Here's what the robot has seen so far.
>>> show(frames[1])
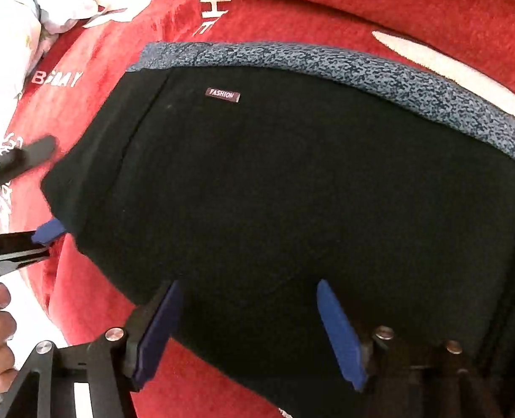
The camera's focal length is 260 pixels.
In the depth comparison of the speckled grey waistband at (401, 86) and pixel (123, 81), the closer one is the speckled grey waistband at (401, 86).
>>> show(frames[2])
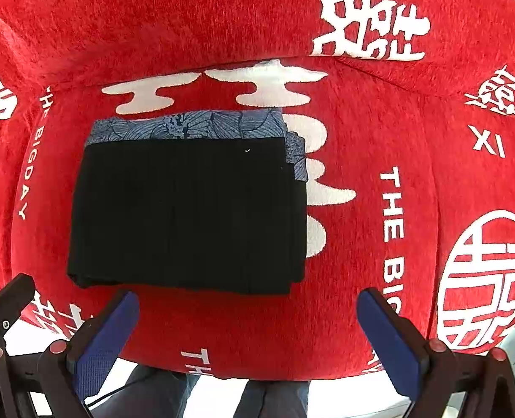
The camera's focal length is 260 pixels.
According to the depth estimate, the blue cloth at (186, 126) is 27 cm from the camera.
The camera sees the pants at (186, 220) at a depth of 26 cm.
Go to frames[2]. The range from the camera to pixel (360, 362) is 31 cm.
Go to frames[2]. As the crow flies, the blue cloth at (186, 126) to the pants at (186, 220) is 11 cm.
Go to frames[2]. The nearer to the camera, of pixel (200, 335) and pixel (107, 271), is pixel (107, 271).
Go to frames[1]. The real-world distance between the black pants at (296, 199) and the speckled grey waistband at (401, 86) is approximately 9 cm.
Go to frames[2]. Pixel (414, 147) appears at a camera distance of 35 cm.
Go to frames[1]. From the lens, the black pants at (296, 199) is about 13 cm away.
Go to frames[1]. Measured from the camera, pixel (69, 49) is 32 cm away.
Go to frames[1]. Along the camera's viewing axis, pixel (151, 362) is 7 cm out.
